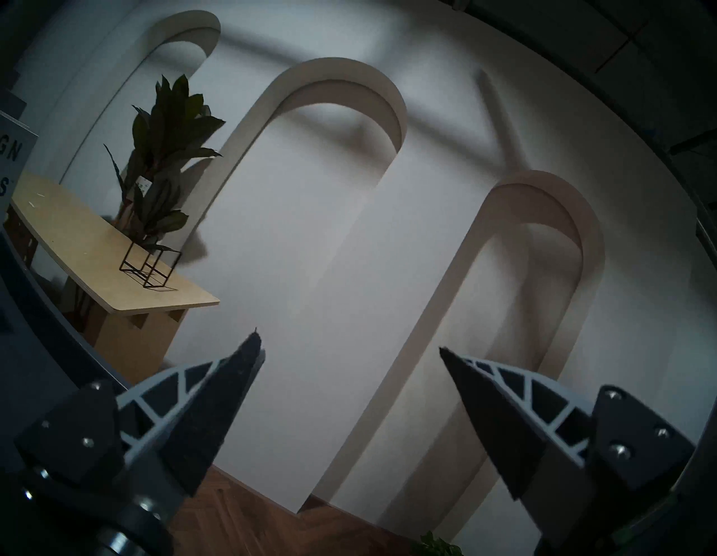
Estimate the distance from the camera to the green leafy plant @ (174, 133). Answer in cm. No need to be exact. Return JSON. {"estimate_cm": 112}
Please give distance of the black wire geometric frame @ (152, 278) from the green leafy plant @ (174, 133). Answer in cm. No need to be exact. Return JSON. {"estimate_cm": 71}
